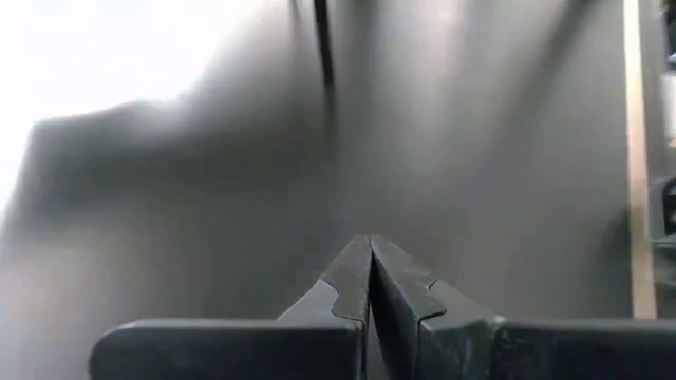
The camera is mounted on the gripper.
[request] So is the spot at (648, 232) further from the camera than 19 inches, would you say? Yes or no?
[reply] No
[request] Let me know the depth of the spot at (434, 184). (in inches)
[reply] 9.7 inches
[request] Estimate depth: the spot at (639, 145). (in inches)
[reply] 9.9 inches
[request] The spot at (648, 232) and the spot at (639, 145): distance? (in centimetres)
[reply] 7.6 centimetres
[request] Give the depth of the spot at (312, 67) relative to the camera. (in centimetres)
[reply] 31.1 centimetres
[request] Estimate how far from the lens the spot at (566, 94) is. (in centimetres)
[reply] 28.1 centimetres
